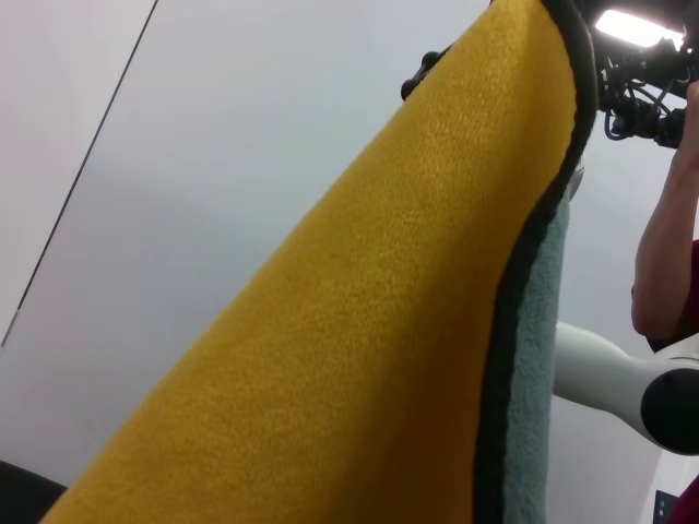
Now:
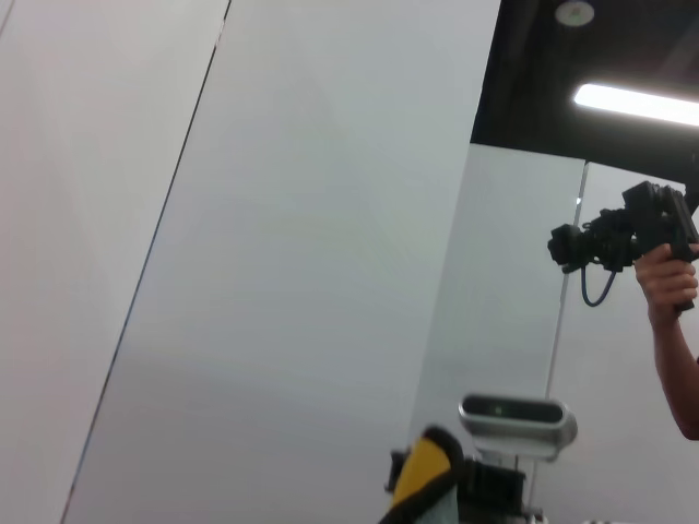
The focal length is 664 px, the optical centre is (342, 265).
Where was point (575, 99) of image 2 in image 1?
[597, 24]
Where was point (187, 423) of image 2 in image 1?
[151, 243]
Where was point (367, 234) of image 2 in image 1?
[368, 74]
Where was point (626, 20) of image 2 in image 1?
out of view
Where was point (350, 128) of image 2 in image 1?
out of view
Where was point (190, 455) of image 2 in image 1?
[151, 277]
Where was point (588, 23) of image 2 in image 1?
out of view
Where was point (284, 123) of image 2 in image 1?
out of view
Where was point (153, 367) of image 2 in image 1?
[121, 181]
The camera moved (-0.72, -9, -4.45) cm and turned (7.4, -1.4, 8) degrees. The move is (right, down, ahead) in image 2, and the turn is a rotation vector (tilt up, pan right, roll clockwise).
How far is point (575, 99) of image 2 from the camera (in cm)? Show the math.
Match in image 1: (597, 24)
Lens distortion: small
Without the rotation = (597, 24) rotated by (-7.4, 1.4, -8) degrees = (576, 83)
Shift in y = 83 − 99 = -16 px
Pixels from centre = 83 − 265 = -182 px
Depth = (focal length × move down − pixels from centre × move ahead) ÷ shift = (664 × (-9) − (-182) × (-4.45)) ÷ (-16) = (-5976 − 809.9) ÷ (-16) = -6785.9 ÷ (-16) = 424.1 cm
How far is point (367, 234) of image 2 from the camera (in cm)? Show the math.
Match in image 1: (368, 74)
Lens distortion: small
Without the rotation = (368, 74) rotated by (-7.4, 1.4, -8) degrees = (363, 161)
Shift in y = 161 − 234 = -73 px
Pixels from centre = 161 − 265 = -104 px
Depth = (focal length × move down − pixels from centre × move ahead) ÷ shift = (664 × (-9) − (-104) × (-4.45)) ÷ (-73) = (-5976 − 462.8) ÷ (-73) = -6438.8 ÷ (-73) = 88.2 cm
